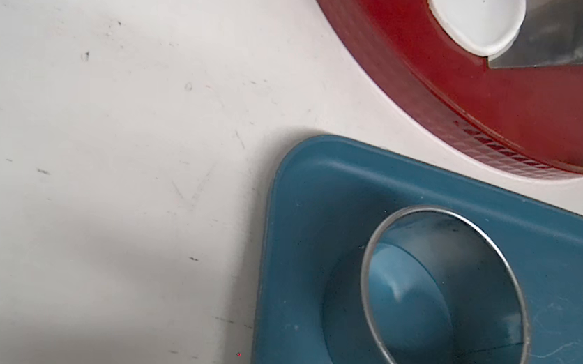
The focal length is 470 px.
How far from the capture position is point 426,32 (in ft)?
0.951

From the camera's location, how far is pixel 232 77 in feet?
0.727

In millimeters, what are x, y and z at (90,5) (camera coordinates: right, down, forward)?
(-88, -70, 204)

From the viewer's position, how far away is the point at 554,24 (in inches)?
12.40

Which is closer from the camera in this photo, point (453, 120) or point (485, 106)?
point (453, 120)

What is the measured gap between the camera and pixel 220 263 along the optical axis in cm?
18.3

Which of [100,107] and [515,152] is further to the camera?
[515,152]

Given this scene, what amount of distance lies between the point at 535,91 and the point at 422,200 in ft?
0.420

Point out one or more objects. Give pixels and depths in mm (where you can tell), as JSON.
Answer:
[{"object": "metal ring cutter", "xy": [441, 311]}, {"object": "small round dumpling wrapper", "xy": [475, 8], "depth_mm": 313}]

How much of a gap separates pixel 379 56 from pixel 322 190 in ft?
0.238

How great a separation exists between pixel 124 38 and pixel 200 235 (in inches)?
3.46

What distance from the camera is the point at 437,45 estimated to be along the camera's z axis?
0.289 metres

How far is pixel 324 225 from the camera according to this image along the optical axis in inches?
8.11

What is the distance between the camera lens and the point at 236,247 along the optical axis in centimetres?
18.9

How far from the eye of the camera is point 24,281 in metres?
0.150

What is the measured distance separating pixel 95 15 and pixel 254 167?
0.299ft

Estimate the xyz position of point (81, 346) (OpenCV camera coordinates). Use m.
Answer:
(-0.072, 0.053, 0.149)
